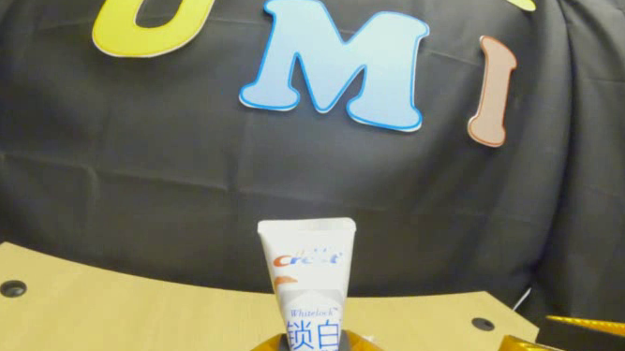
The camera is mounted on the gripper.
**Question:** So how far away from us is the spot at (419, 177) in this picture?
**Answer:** About 698 millimetres.

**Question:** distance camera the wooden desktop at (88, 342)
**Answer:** About 270 millimetres.

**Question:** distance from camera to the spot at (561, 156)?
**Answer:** About 787 millimetres.

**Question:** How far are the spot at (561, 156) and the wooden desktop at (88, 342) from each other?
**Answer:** About 1353 millimetres.

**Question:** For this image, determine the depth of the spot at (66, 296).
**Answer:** About 352 millimetres.

